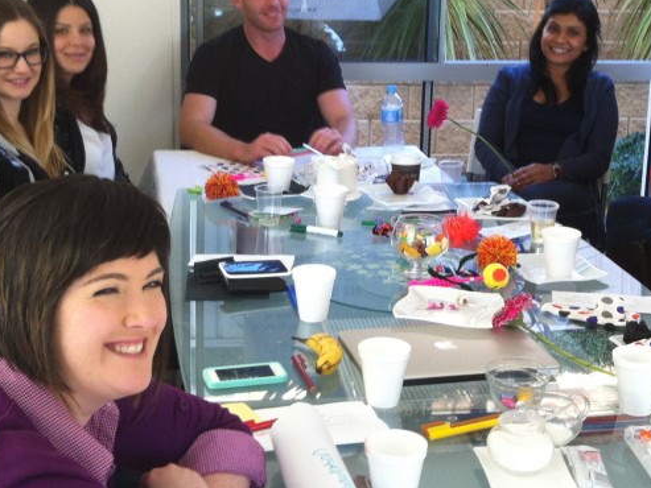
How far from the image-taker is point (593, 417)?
62.0 inches

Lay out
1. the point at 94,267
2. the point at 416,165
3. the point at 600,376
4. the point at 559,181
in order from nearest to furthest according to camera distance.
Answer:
the point at 94,267 → the point at 600,376 → the point at 416,165 → the point at 559,181

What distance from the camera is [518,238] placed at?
2418mm

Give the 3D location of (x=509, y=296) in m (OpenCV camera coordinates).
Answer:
(0.34, 0.10, 2.09)

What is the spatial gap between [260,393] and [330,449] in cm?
36

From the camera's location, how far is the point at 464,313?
196 centimetres

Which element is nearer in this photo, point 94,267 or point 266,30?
point 94,267

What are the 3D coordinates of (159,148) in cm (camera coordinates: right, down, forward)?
(-62, -36, 420)

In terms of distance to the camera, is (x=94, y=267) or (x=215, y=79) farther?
(x=215, y=79)

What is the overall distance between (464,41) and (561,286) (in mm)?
2441

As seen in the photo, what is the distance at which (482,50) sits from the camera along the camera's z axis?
4.46 meters

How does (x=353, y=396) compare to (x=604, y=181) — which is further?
(x=604, y=181)

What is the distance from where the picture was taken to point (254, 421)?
1.56m

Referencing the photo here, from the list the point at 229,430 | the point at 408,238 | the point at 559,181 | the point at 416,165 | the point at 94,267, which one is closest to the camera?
the point at 94,267

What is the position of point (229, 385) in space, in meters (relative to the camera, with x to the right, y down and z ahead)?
(-0.14, 0.21, 1.67)

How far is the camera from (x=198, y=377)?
1.73m

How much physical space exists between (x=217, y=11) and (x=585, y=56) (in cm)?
140

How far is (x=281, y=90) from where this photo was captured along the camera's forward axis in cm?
378

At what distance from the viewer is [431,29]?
4.34 meters

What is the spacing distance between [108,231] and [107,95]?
310 cm

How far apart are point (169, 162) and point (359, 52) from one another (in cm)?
129

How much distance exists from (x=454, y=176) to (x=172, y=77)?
1.44 m

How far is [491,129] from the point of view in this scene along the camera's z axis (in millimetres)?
3882
